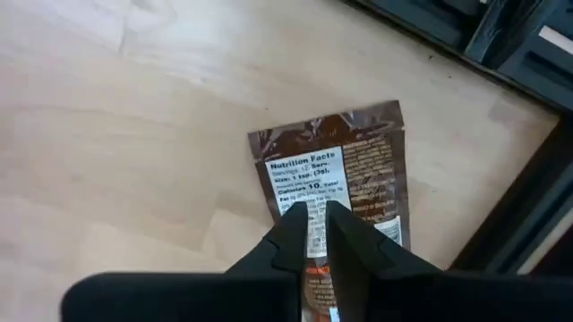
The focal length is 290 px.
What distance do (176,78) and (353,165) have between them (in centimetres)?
10.0

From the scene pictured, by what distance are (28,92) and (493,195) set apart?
256 millimetres

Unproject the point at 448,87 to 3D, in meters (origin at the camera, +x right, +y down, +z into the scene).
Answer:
(0.082, -0.038, 0.147)

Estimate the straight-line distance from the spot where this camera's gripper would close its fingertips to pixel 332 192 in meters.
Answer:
0.054

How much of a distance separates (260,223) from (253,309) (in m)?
0.136

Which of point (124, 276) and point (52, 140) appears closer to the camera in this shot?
point (124, 276)

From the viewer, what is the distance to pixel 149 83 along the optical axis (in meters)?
0.141

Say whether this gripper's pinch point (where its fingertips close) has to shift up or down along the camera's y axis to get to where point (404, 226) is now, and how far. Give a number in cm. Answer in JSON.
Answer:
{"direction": "down", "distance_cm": 2.0}

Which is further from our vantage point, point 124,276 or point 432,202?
point 432,202

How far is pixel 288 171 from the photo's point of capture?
15.7cm

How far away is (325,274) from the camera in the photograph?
6.36 inches

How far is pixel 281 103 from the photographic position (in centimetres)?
14.6

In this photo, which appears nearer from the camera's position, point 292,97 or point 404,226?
point 292,97

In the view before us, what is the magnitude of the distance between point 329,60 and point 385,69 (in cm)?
2.8

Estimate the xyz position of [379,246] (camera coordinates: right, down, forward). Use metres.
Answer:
(0.022, 0.020, 0.068)

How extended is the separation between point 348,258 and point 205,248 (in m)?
0.124

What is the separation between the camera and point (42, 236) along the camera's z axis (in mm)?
168

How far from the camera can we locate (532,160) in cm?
16.1

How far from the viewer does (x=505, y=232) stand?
0.162 meters

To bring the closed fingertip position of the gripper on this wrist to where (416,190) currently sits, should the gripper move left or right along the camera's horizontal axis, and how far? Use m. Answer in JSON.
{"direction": "right", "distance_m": 0.064}

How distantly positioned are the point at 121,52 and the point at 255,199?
0.099 metres

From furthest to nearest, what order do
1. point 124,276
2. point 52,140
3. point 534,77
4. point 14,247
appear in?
1. point 14,247
2. point 52,140
3. point 534,77
4. point 124,276

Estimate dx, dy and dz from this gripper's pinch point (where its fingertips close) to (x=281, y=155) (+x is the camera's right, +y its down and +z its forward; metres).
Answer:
(-0.014, -0.022, 0.045)

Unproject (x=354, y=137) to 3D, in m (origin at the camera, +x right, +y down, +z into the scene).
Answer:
(0.035, -0.013, 0.152)

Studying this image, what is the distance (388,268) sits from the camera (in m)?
0.058

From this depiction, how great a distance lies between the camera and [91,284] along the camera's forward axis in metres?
0.035

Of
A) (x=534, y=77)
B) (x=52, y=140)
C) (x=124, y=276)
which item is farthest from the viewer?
(x=52, y=140)
